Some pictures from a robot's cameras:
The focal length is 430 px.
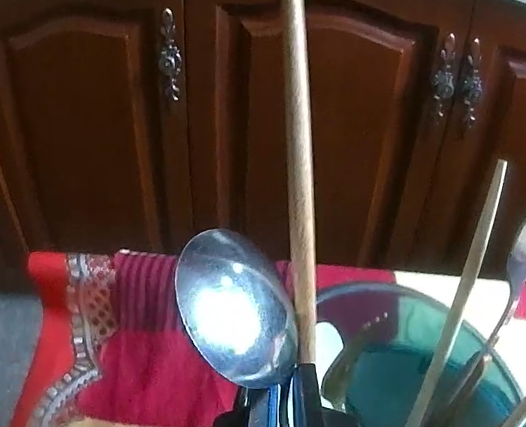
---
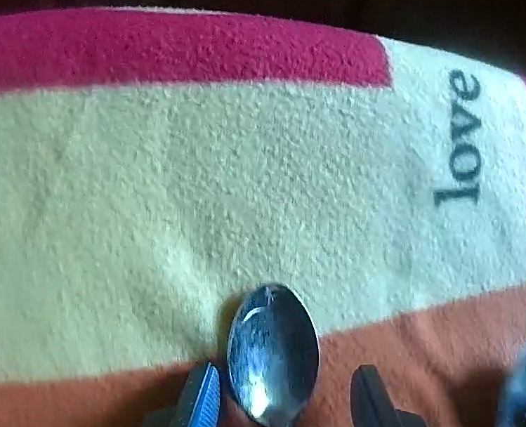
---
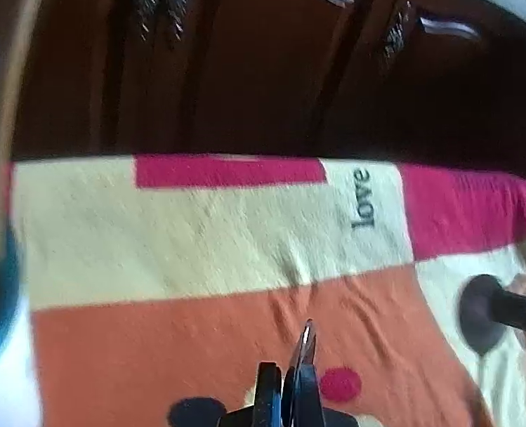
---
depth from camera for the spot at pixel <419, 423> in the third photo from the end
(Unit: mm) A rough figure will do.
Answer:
~166mm.
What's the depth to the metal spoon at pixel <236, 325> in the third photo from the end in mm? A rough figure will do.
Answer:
~109mm.
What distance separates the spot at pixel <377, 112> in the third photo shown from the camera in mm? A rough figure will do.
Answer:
~864mm.
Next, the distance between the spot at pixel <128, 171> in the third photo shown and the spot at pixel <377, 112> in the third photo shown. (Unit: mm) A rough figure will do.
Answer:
~670mm.
